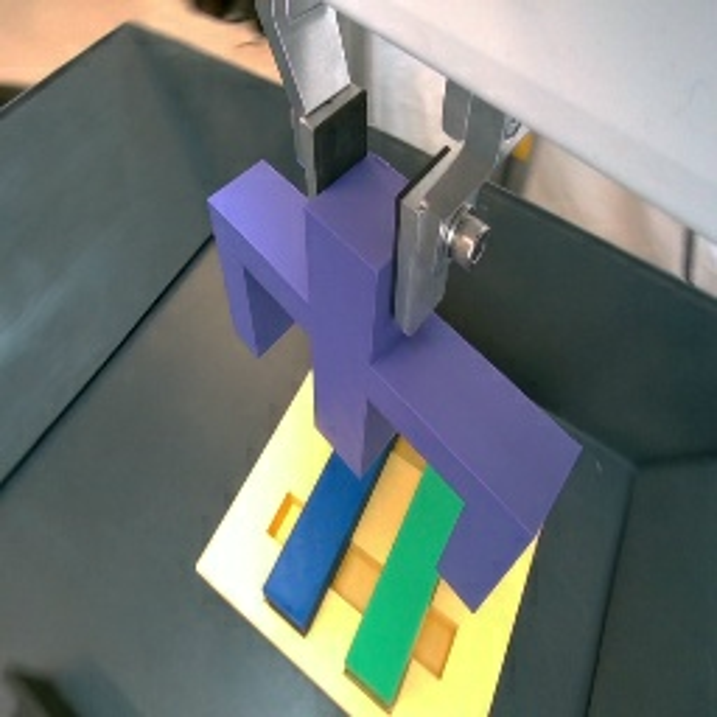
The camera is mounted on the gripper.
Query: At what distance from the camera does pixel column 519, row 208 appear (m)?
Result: 0.392 m
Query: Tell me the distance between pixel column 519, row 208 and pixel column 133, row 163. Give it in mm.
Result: 444 mm
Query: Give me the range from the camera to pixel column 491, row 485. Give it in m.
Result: 0.123 m
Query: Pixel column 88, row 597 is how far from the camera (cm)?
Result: 38.9 cm
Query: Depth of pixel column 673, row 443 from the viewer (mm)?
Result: 408 mm
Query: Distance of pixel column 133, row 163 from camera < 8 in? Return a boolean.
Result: False
